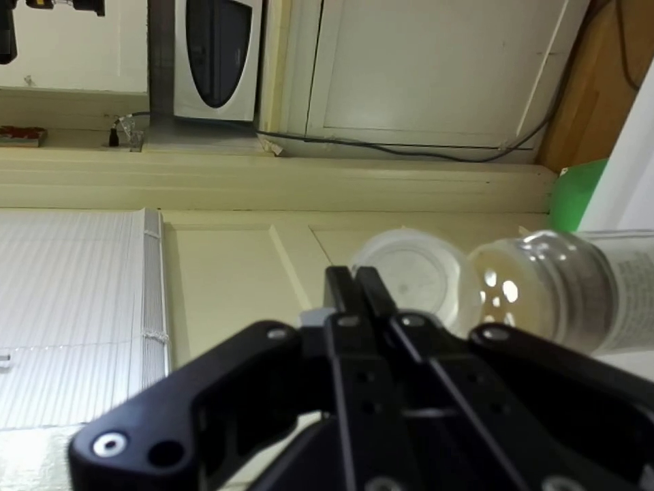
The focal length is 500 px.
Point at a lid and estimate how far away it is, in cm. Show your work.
Pixel: (428, 275)
Endpoints: (363, 247), (481, 302)
Size in the image = √((481 − 363)² + (302 − 247)²) = 130 px
Physical size ≈ 4.6 cm
Depth = focal length × physical size ÷ size in the image = 500 × 4.6 ÷ 130 = 17.7 cm
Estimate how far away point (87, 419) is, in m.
0.665
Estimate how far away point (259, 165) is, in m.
1.420
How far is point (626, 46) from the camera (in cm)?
135.8
